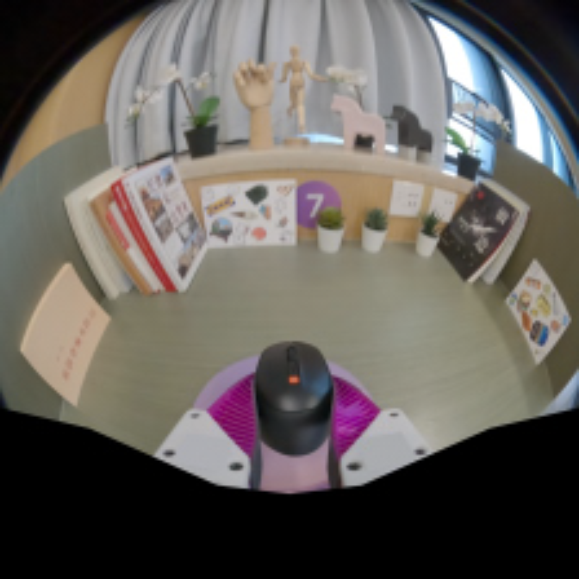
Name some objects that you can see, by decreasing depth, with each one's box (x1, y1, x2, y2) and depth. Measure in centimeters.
sticker sheet: [202, 181, 297, 248]; 48.1 cm
small potted succulent: [362, 207, 388, 253]; 46.8 cm
small potted succulent: [318, 207, 344, 253]; 45.7 cm
small potted succulent: [416, 212, 442, 258]; 45.4 cm
pink horse figurine: [331, 93, 385, 155]; 41.5 cm
book: [119, 158, 207, 292]; 33.5 cm
book: [106, 202, 163, 292]; 29.2 cm
book: [111, 178, 176, 292]; 25.8 cm

